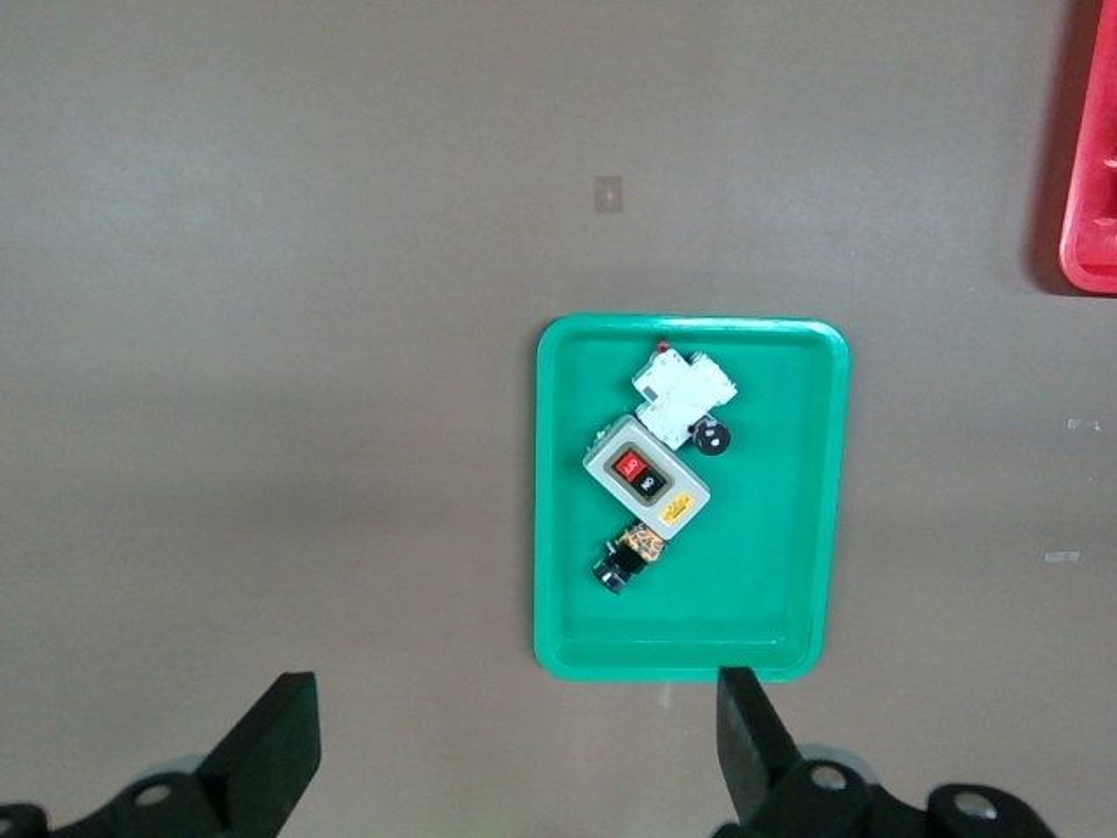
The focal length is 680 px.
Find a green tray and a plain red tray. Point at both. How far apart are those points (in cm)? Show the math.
Green tray: at (735, 597), depth ~ 63.1 cm
Plain red tray: at (1088, 245), depth ~ 57.2 cm
Difference across the image ~ 42.6 cm
Depth difference = 63.1 - 57.2 = 5.9 cm
Distance = sqrt(difference across the image**2 + depth difference**2) = sqrt(42.6**2 + 5.9**2) = 43.0 cm
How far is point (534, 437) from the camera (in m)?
0.603
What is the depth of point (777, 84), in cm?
54.9
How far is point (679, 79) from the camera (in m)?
0.548
